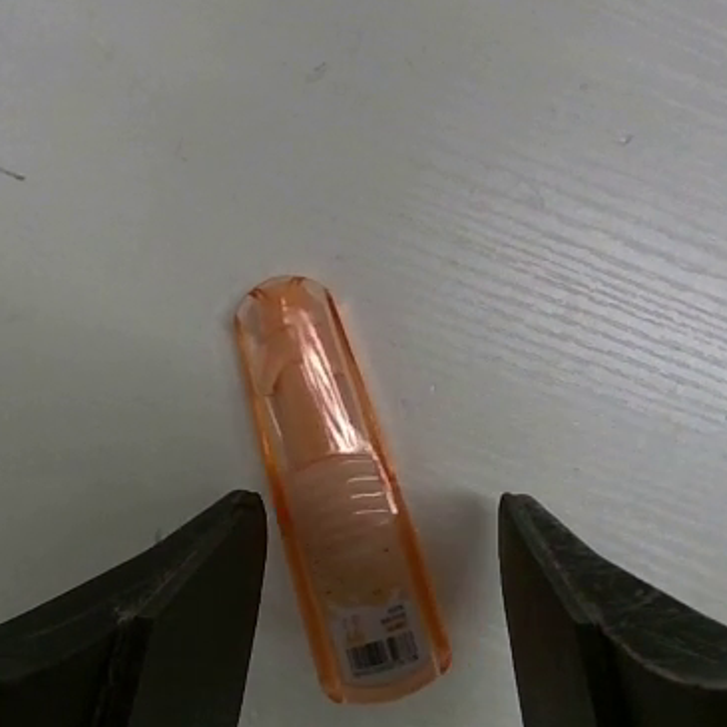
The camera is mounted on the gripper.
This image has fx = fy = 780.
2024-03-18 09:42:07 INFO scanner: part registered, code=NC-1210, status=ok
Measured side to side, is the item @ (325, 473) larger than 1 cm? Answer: yep
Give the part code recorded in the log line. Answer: NC-1210
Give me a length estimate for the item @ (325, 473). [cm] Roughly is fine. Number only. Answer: 8
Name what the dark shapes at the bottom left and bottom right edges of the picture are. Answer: gripper fingers
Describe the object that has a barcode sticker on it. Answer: a translucent orange plastic case
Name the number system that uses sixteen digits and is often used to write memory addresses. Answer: hexadecimal
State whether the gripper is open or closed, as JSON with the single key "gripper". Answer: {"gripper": "open"}
